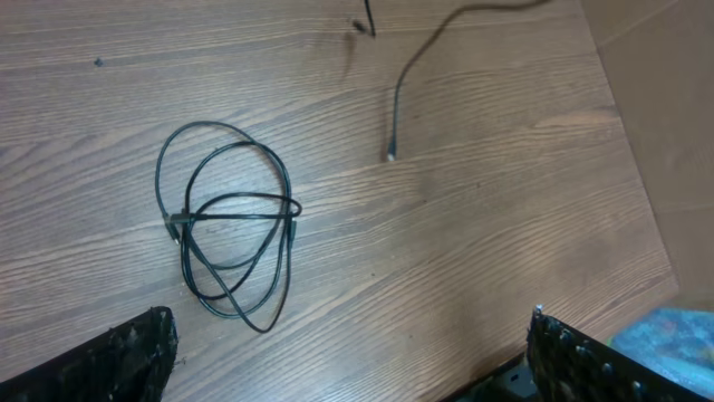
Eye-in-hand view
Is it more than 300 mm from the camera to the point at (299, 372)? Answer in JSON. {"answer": true}
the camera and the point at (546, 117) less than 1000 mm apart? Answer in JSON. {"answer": true}
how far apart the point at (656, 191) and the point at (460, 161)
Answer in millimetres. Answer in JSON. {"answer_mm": 488}
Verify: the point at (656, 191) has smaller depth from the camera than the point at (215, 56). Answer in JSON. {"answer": false}
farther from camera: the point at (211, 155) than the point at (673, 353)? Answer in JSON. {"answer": false}
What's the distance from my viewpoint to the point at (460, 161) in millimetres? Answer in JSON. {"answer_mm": 616}
